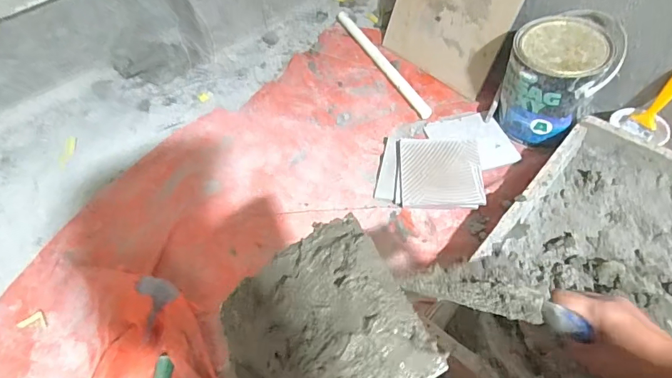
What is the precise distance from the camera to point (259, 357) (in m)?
0.33

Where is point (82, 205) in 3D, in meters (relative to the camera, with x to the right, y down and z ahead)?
(-0.530, 0.035, 0.902)

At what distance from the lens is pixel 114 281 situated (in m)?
0.67

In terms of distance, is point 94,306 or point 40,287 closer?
point 94,306

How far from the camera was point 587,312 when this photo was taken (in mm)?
420

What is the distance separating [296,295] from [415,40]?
0.84 metres

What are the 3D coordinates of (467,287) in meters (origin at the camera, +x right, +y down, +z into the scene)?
(0.122, 0.092, 0.401)

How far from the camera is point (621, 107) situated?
82.0 cm

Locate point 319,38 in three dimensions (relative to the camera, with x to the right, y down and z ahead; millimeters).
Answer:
(-44, -401, 1152)

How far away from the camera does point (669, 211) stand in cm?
71.1

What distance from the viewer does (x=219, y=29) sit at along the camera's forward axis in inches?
42.44

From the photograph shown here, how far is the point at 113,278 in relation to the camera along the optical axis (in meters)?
0.67

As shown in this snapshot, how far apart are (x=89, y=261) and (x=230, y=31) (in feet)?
2.11

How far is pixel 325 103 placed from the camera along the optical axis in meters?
1.00

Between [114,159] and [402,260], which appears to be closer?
[402,260]

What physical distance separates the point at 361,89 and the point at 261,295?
73.3cm

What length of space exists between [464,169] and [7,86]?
105.4 centimetres

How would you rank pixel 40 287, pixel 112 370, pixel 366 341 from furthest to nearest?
pixel 40 287, pixel 112 370, pixel 366 341

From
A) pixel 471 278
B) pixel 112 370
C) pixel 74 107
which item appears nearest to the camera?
pixel 471 278

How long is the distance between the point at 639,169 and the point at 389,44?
61.2 cm

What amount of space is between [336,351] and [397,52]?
901mm

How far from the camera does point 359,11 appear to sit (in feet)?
3.93

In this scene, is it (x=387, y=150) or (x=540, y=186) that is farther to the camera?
(x=387, y=150)
